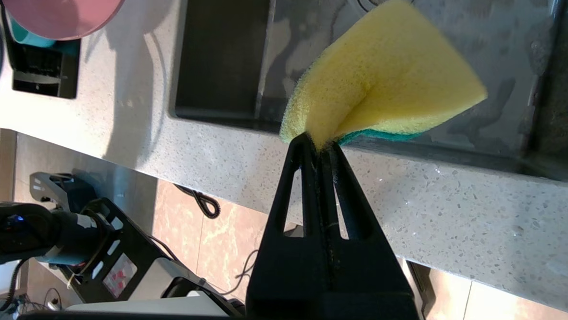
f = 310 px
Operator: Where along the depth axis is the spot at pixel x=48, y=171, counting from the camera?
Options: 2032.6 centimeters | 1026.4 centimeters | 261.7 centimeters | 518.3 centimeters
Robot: 261.7 centimeters
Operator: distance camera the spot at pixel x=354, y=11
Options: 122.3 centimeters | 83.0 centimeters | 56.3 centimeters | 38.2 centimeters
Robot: 56.3 centimeters
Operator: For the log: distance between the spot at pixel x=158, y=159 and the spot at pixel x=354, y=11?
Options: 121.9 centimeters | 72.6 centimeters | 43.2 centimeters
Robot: 43.2 centimeters
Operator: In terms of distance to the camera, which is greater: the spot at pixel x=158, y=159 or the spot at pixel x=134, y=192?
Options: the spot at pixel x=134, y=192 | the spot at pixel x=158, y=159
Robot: the spot at pixel x=134, y=192
